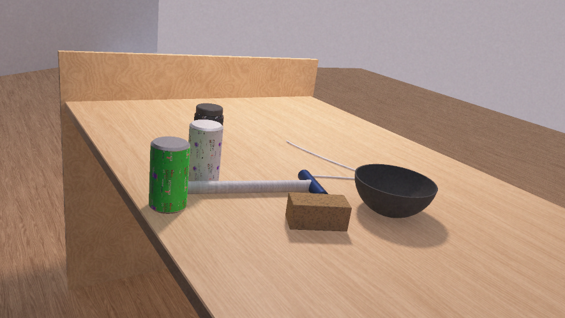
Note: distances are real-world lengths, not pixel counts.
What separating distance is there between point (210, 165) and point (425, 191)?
17.07 inches

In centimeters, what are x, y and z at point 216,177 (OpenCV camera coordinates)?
(-13.3, 3.8, 93.9)

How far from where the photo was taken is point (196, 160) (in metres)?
0.91

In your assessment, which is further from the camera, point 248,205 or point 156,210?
point 248,205

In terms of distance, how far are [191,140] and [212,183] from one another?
0.09 meters

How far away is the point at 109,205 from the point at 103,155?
57.6 cm

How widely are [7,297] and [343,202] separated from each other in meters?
1.25

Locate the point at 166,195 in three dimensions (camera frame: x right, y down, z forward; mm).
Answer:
(-196, 61, 795)

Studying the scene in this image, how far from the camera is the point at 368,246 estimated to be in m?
0.79

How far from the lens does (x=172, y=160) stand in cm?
77.5

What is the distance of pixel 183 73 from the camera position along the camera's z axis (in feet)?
4.97

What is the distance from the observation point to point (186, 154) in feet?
2.60

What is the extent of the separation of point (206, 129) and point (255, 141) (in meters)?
0.35

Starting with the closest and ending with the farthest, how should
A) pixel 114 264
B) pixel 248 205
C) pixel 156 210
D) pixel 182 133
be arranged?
1. pixel 156 210
2. pixel 248 205
3. pixel 182 133
4. pixel 114 264

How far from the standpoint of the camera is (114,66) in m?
1.39

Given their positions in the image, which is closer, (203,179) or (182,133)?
(203,179)

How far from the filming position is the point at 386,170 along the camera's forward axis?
99.5cm

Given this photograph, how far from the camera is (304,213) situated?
808mm

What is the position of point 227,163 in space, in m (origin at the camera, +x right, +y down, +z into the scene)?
(-0.125, 0.011, 1.064)

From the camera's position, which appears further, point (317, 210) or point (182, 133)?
point (182, 133)

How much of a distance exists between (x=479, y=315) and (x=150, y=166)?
21.88 inches

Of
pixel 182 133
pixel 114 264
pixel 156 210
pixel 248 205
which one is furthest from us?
pixel 114 264

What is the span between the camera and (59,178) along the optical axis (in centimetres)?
234.3
